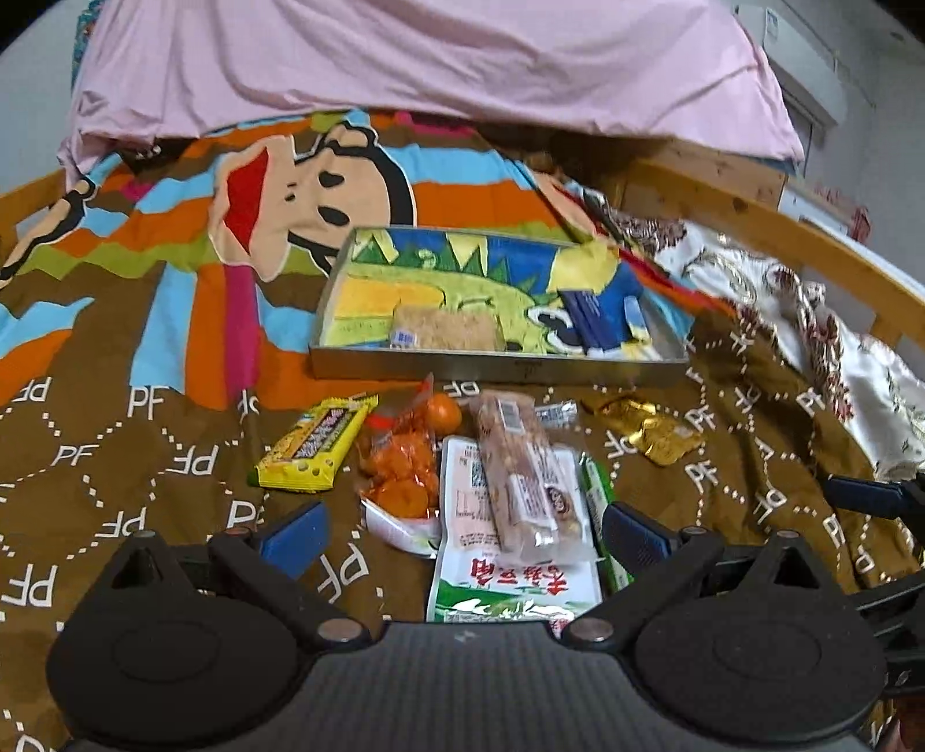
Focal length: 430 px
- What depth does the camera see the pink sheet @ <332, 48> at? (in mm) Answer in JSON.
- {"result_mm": 549}
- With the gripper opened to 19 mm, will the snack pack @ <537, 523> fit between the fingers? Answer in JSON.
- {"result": false}
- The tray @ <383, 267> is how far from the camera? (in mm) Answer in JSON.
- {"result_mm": 492}
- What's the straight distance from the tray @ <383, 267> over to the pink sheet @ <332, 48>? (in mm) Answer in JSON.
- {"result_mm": 502}
